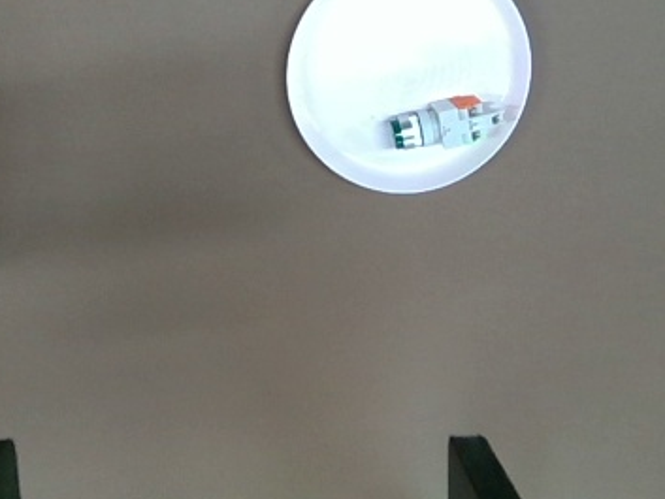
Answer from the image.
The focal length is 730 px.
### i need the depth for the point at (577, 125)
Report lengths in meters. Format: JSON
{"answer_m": 0.588}

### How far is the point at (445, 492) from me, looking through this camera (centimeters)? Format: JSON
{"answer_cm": 71.7}

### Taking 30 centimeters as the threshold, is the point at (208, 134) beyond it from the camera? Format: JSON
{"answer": true}

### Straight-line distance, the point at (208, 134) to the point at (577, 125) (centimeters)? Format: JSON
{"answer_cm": 29.4}

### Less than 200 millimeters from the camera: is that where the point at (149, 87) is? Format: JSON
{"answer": false}

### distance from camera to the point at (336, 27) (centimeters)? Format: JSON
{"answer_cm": 54.0}

